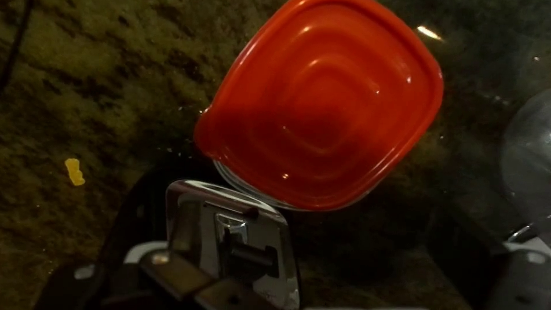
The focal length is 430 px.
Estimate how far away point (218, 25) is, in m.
0.366
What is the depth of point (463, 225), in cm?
13.7
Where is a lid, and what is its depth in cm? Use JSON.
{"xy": [323, 101], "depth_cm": 32.0}
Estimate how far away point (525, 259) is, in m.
0.115
